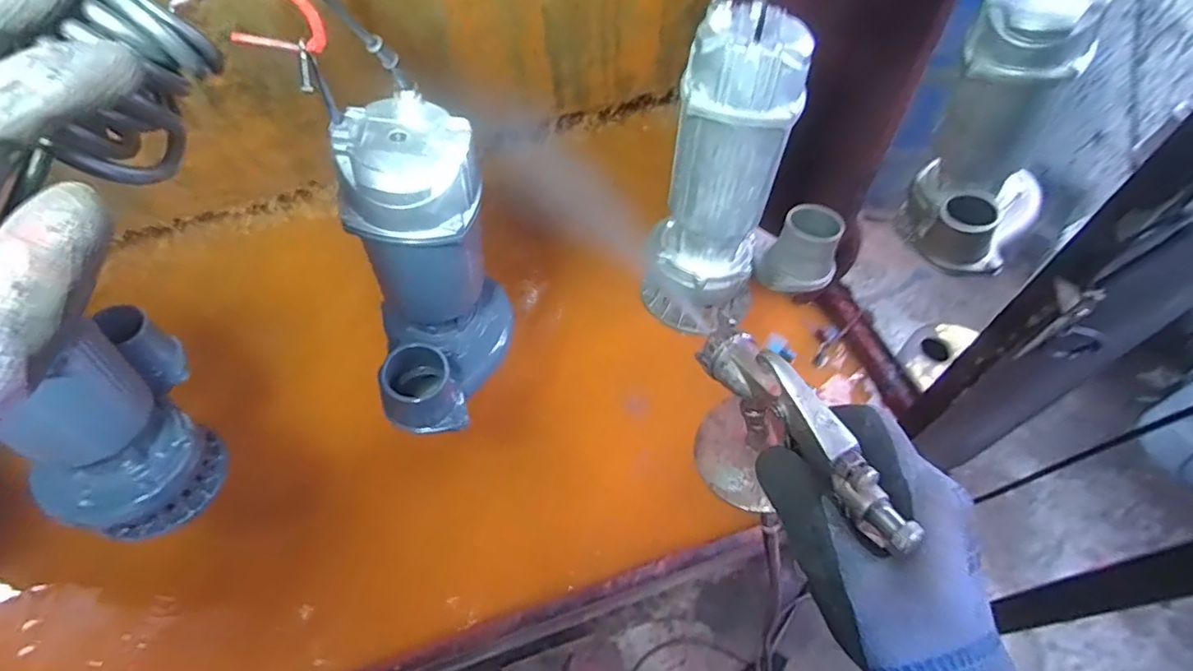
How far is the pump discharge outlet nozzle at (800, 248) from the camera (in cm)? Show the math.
Edges: (754, 263), (836, 262)
True span: about 10.7 cm
Span in pixels = sqrt((836 - 754)^2 + (263 - 262)^2) = 82 px
Focal length: about 580 px
Depth = focal length * true span / span in pixels = 580 * 10.7 / 82 = 75.7 cm
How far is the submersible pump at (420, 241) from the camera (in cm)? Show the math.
Edges: (388, 98), (464, 427)
True span: about 36.3 cm
Span in pixels = sqrt((464 - 388)^2 + (427 - 98)^2) = 338 px
Depth = focal length * true span / span in pixels = 580 * 36.3 / 338 = 62.3 cm
